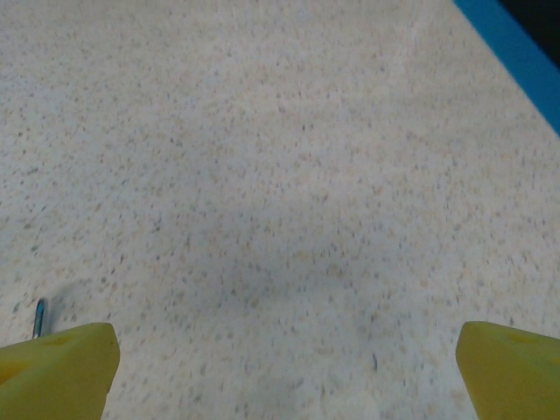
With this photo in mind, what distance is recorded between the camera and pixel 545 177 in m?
0.251

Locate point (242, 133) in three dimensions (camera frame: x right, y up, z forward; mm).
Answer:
(-29, 61, 259)

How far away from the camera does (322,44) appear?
0.315 metres

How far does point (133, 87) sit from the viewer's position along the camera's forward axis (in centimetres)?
27.9

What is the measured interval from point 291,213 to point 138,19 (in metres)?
0.252

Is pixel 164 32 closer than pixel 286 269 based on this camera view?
No

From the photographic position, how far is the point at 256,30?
32.1cm

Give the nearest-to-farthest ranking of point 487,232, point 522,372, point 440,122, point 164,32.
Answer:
point 522,372 → point 487,232 → point 440,122 → point 164,32

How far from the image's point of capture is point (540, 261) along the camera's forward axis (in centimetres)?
21.8

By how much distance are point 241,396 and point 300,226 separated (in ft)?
0.341

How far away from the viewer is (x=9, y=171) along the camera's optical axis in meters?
0.235

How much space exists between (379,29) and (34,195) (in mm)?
326

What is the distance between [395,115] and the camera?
27.5cm

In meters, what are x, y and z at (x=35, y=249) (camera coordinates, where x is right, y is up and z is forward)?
(-0.151, -0.022, 0.208)

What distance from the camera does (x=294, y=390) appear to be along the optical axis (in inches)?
6.97

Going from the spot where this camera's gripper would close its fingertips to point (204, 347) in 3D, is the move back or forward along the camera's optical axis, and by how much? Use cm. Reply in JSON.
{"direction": "forward", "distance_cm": 9.3}

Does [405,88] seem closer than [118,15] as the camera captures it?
Yes

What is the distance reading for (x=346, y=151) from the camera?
254 mm

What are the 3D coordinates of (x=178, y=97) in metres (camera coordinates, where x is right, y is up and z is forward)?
(-0.083, 0.093, 0.275)

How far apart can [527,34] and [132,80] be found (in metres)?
0.390

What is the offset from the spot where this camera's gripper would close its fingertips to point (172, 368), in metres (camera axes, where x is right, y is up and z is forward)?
(-0.059, -0.047, 0.087)

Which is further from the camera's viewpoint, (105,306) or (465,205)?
(465,205)

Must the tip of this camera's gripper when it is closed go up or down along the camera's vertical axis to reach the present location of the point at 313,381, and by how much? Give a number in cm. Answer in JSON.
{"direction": "down", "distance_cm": 5.4}

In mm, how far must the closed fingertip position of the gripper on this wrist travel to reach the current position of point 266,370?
101

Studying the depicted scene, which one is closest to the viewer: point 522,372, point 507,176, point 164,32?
point 522,372

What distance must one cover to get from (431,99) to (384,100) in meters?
0.041

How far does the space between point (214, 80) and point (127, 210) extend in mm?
133
